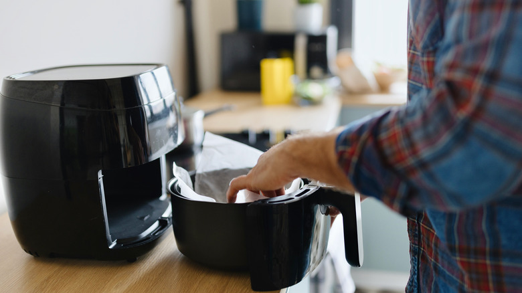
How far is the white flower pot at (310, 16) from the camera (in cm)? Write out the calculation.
Endpoints: (312, 2), (312, 33)
Physical span ≈ 15.2 cm
Apparent span = 33 - 2 = 31 px
Focal length ≈ 480 px
Distance from the camera = focal length * physical span / apparent span = 480 * 15.2 / 31 = 235.4 cm
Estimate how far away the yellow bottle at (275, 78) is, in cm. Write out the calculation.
Endpoints: (276, 58), (276, 105)
Physical span ≈ 20.7 cm
Apparent span = 105 - 58 = 47 px
Distance from the camera = focal length * physical span / apparent span = 480 * 20.7 / 47 = 211.4 cm
